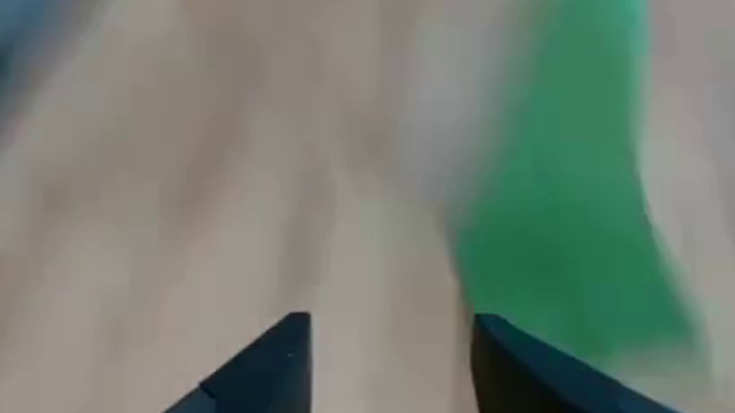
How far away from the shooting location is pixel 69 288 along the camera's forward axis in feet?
0.975

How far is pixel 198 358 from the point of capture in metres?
0.269

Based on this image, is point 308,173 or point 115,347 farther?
point 308,173

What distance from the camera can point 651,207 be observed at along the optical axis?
29.4 cm

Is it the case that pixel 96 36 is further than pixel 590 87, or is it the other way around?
pixel 96 36

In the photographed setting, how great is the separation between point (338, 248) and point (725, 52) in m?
0.253

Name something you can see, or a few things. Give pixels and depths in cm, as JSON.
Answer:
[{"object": "strip", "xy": [568, 218], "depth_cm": 29.5}]

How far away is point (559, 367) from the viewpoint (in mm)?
81

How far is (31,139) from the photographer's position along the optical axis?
0.362 m

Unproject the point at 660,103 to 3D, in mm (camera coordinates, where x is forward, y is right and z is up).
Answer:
(332, 162, 57)

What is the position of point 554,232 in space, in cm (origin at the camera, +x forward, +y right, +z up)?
(29.1, 9.2, -1.3)

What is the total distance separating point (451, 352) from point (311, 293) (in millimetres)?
73

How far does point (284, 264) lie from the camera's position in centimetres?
29.4

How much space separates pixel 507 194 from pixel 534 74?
90mm

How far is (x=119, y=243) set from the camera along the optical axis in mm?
311

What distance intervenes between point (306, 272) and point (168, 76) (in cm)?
18.2

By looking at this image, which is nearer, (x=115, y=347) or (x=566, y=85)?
(x=115, y=347)

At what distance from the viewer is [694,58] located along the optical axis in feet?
1.143
